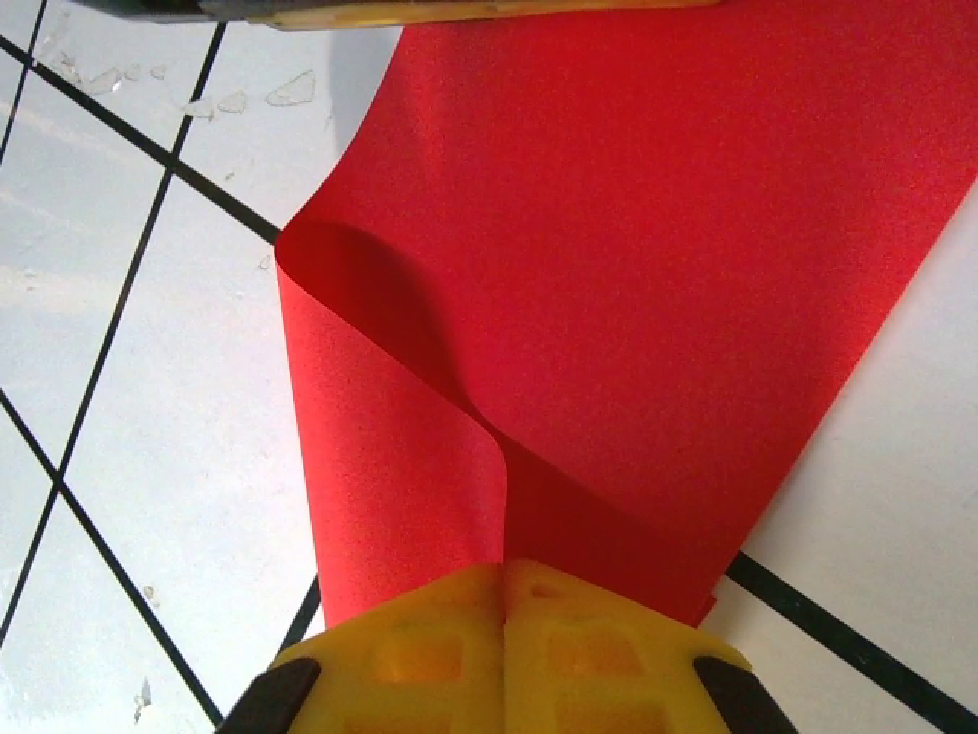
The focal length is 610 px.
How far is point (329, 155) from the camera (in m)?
0.125
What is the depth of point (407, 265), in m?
0.111
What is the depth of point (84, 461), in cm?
17.0
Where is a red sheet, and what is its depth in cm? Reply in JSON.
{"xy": [605, 248], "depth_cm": 9.2}
